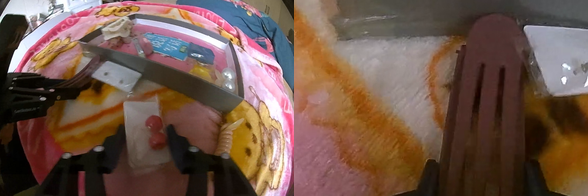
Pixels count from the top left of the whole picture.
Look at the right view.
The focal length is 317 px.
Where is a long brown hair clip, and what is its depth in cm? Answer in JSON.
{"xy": [485, 143], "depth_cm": 11.6}
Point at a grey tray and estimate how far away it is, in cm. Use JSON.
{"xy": [532, 17], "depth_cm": 15.1}
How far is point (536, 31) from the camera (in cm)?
13.9
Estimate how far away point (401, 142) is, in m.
0.12
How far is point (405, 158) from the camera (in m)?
0.12
